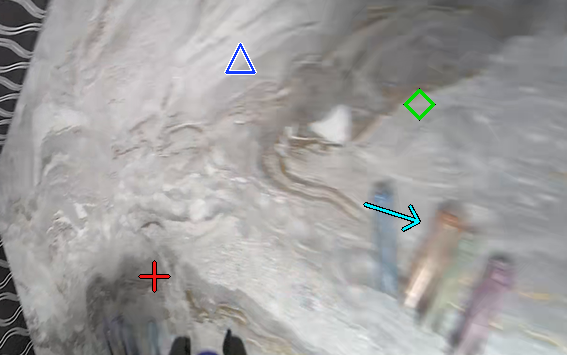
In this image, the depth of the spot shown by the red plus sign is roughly 31 cm.
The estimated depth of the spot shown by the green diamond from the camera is 17 cm.
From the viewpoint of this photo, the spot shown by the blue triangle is 21 cm away.
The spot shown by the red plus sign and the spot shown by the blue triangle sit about 22 cm from each other.
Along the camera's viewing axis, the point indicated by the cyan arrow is 17 cm out.
